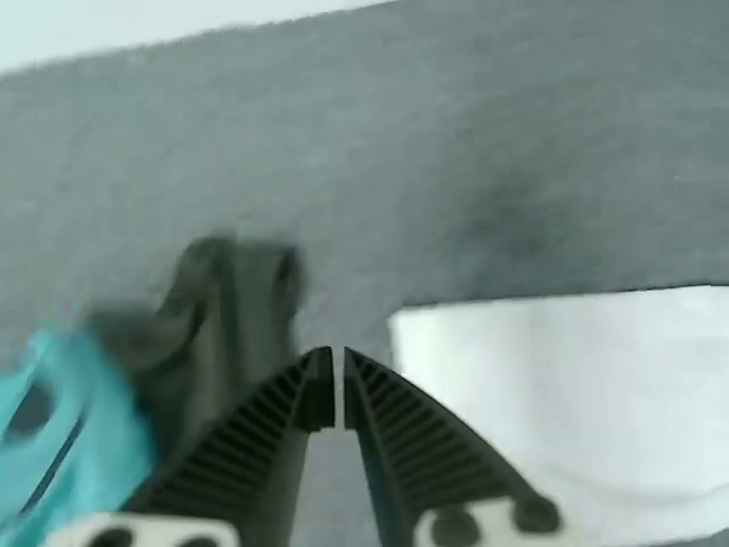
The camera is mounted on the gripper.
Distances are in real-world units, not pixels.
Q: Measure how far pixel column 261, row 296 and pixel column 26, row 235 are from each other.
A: 0.182 m
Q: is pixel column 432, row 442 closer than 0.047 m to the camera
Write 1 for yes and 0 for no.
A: 0
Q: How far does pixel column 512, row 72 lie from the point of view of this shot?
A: 0.345 m
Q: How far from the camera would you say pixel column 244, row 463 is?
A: 0.090 m
